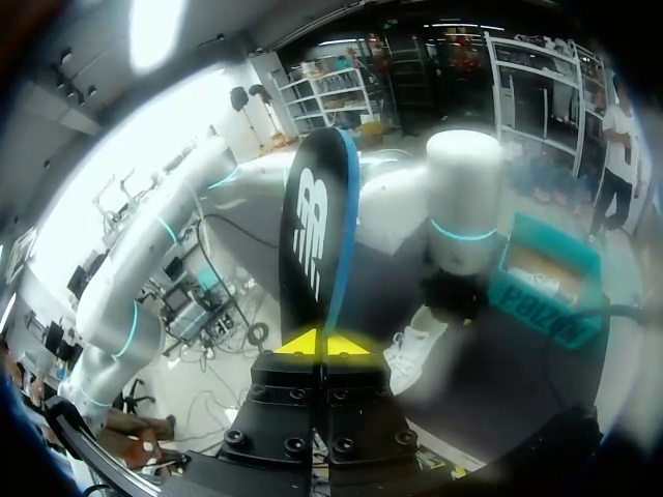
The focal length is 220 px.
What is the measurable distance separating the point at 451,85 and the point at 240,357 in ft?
19.257

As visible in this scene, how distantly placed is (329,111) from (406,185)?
168.03 inches

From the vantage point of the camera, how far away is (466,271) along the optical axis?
26.9 cm

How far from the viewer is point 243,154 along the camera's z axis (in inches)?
168.96

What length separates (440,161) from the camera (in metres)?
0.194

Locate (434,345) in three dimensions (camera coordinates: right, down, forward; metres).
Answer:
(0.302, 0.260, 0.510)

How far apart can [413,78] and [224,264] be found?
5.528 meters

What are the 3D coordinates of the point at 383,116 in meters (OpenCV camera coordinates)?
(0.984, -2.264, 3.087)

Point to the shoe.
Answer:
(544, 285)

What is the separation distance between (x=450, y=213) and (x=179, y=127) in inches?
182.39

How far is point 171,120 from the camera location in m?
2.804

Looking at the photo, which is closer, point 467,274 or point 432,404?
point 467,274

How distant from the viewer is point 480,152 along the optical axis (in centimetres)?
16.4

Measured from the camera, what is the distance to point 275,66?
3715mm

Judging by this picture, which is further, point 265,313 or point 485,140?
point 265,313

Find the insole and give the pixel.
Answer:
[316,238]

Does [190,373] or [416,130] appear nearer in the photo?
[190,373]

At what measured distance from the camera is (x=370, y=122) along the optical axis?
3053 mm

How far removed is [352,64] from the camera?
2.466 meters
